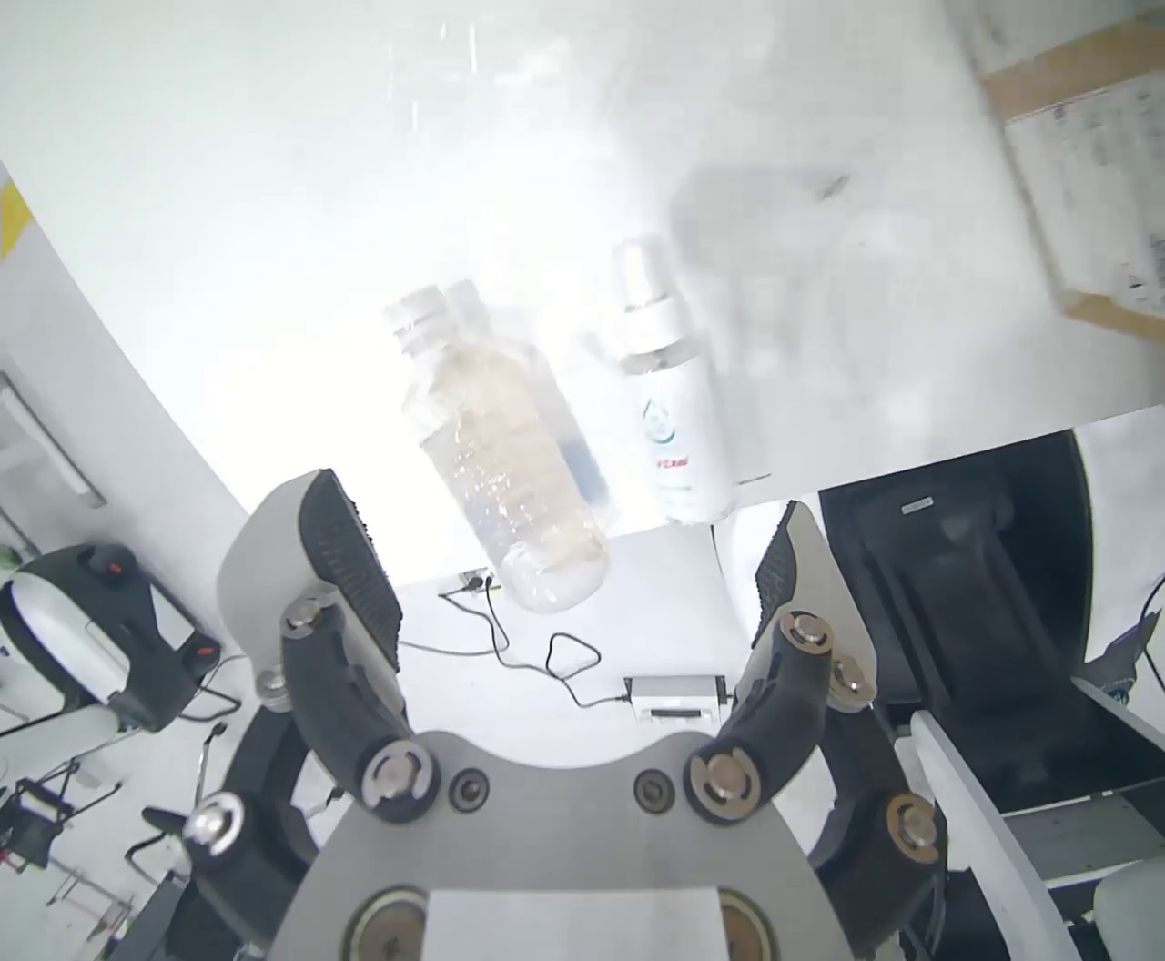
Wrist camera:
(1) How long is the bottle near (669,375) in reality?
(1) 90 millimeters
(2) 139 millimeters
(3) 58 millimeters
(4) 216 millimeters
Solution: (2)
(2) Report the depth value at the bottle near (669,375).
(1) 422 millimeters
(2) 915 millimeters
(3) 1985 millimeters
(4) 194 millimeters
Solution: (4)
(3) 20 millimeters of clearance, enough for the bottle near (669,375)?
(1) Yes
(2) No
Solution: (2)
